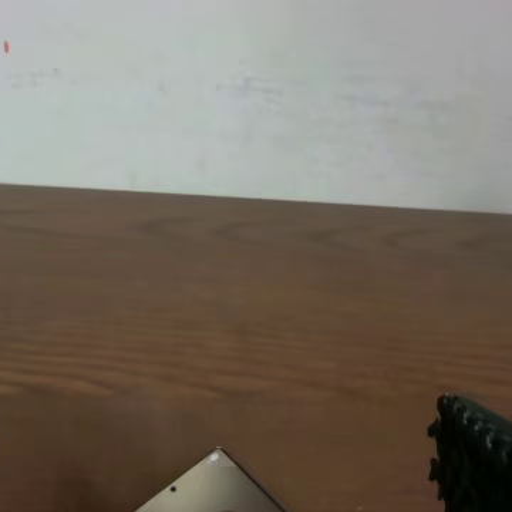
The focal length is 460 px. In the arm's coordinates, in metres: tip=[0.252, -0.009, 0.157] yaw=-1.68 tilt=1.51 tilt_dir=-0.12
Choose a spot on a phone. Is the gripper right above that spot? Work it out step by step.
Phone: pixel (214, 488)
Spot straight below the gripper: below the picture
Offset right in the picture ≈ 0.014 m
Offset up in the picture ≈ 0.091 m
Picture right, in the arm's axes = (cos(yaw), sin(yaw)) = (cos(-1.68), sin(-1.68)) = (-0.109, -0.994)
Picture up, in the arm's axes = (-sin(yaw), cos(yaw)) = (0.994, -0.109)
Move = offset right × picture right + offset up × picture up = 0.014 × (-0.109, -0.994) + 0.091 × (0.994, -0.109) = (0.089, -0.024) m
Target = tip + move = (0.252, -0.009) + (0.089, -0.024) = (0.341, -0.033) m
Distance to move = √(0.089² + (-0.024)²) = 0.092 m
Lined up (within 0.02 m)? 0.092 ≥ 0.02, so no
